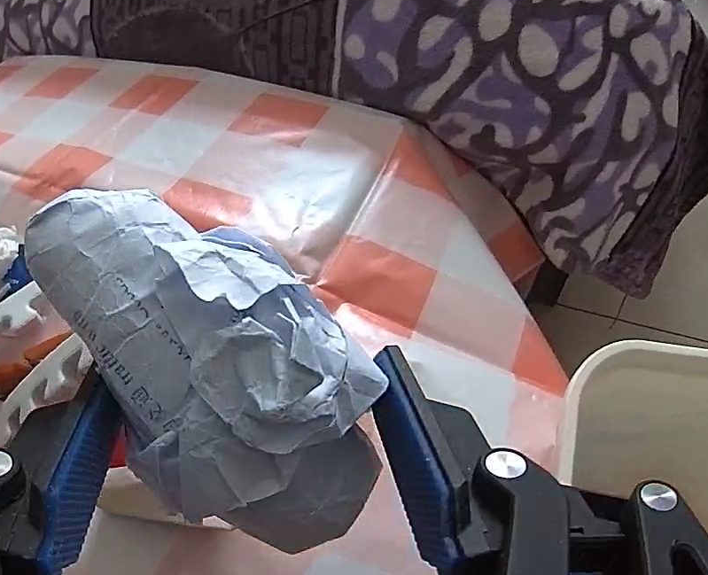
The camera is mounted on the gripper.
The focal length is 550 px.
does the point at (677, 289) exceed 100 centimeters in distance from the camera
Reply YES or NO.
NO.
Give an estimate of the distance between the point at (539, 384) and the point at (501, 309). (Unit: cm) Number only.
5.0
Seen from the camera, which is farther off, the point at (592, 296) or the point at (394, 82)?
point at (592, 296)
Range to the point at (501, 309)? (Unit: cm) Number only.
30.0
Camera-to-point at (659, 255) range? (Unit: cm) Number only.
41.9
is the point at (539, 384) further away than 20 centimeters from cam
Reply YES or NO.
YES.
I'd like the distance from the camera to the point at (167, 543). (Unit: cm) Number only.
20.3
